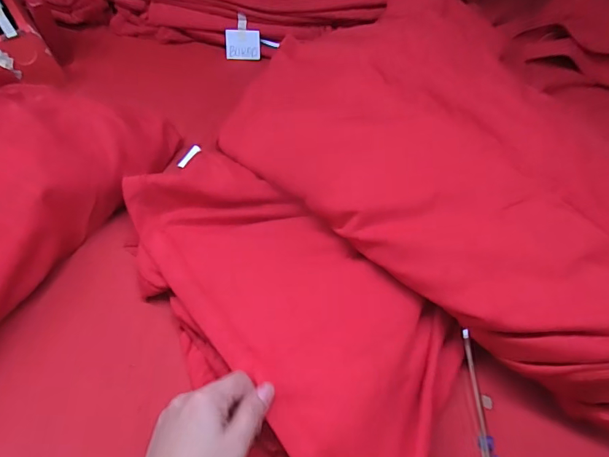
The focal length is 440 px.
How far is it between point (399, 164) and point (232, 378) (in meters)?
0.24

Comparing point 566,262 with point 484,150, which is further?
point 484,150

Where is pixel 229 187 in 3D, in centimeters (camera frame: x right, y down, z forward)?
(-8.1, -4.4, 46.4)

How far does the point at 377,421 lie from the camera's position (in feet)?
1.18

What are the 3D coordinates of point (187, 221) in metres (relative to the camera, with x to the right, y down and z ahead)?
(-0.123, -0.007, 0.450)

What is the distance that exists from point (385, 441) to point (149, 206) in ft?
1.03

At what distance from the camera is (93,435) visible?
1.220 feet

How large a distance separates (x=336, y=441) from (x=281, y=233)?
199 millimetres

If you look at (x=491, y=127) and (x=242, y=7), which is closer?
(x=491, y=127)

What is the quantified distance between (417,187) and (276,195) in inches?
5.78

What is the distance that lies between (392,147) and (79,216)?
329mm

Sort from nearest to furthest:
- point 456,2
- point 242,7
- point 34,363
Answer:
point 34,363, point 456,2, point 242,7

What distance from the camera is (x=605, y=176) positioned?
0.37m

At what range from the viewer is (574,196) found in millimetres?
361

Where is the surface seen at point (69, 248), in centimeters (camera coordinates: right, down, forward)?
(-24.9, 2.1, 44.7)

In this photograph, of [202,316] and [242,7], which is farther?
[242,7]

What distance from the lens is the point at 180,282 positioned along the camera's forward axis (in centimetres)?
42.0

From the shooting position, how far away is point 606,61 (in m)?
0.57

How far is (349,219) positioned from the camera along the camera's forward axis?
0.42m

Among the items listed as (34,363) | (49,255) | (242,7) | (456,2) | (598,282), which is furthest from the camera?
(242,7)

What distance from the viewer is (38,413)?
37.4 centimetres

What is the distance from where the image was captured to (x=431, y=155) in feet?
1.32

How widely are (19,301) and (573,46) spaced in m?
0.71
